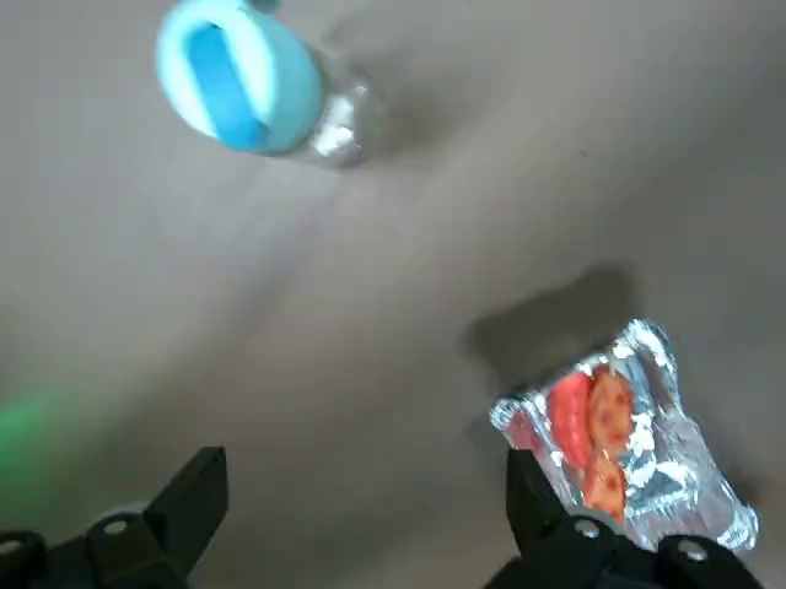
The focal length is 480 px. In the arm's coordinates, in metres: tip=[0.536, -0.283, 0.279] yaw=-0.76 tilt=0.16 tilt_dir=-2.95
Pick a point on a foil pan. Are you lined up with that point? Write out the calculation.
Foil pan: at (678, 493)
Going straight down, the gripper lands at: (421, 277)
Error right in the picture ~ 0.243 m
Error up in the picture ~ -0.201 m
Picture right, in the arm's axes = (cos(yaw), sin(yaw)) = (cos(-0.76), sin(-0.76)) = (0.725, -0.689)
Picture up, in the arm's axes = (-sin(yaw), cos(yaw)) = (0.689, 0.725)
Move = error right * picture right + error up * picture up = 0.243 * (0.725, -0.689) + (-0.201) * (0.689, 0.725) = (0.038, -0.313) m
Target = tip + move = (0.536, -0.283) + (0.038, -0.313) = (0.574, -0.596) m
Distance to move = sqrt(0.038**2 + (-0.313)**2) = 0.315 m
Lined up (within 0.02 m)? 0.315 >= 0.02, so no
